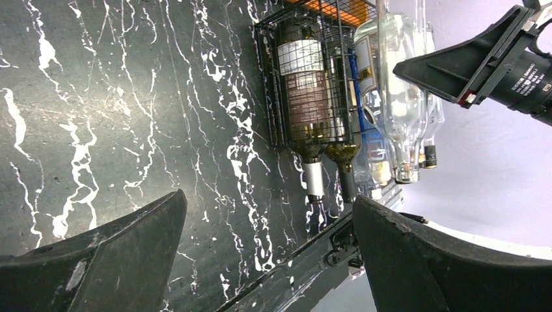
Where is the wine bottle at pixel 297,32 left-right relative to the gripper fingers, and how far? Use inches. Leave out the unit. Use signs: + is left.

-1.7

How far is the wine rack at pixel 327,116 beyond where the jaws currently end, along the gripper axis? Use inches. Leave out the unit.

9.7

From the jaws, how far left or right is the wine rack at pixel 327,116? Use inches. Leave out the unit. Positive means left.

-3.5

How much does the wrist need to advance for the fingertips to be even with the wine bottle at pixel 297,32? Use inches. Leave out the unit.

13.1

